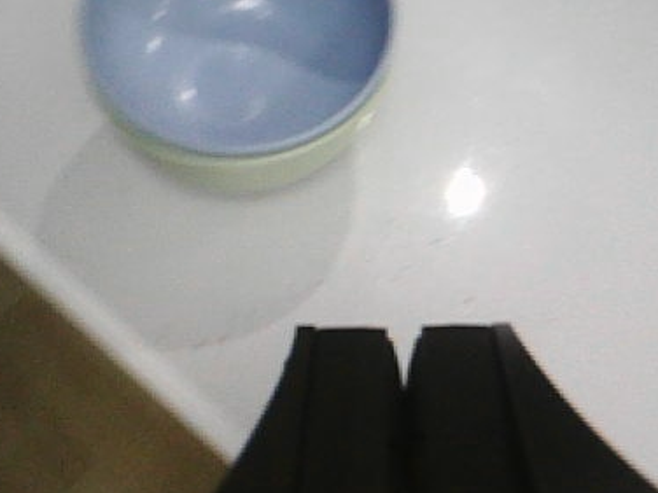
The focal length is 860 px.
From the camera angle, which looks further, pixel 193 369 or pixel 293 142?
pixel 193 369

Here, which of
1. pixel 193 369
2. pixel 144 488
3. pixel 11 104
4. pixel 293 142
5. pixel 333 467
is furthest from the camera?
pixel 144 488

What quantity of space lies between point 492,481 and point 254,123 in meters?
0.34

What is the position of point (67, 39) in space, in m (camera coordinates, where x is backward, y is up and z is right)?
(-0.451, 0.108, -0.136)

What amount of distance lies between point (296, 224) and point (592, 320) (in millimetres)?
140

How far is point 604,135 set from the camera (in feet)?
1.41

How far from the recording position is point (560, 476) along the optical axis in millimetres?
82

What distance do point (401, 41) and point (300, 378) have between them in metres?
0.38

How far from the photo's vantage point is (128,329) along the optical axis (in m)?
0.38

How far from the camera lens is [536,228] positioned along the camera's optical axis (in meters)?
0.40

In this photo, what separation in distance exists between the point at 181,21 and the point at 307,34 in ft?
0.20

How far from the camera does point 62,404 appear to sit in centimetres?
113.9

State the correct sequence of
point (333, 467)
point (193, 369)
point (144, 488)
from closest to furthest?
point (333, 467)
point (193, 369)
point (144, 488)

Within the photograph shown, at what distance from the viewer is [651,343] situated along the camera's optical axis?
0.38 metres

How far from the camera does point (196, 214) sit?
403 millimetres

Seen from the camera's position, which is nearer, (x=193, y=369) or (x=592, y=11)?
(x=193, y=369)

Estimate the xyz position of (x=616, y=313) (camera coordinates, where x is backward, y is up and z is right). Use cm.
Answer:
(-38.3, -3.0, 12.8)

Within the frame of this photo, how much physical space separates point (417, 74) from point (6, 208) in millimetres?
209

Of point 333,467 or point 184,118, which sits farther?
point 184,118

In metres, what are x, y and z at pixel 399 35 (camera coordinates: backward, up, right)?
(-0.458, 0.114, 0.038)

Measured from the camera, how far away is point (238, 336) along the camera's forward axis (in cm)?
37.6

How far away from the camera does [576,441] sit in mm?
87
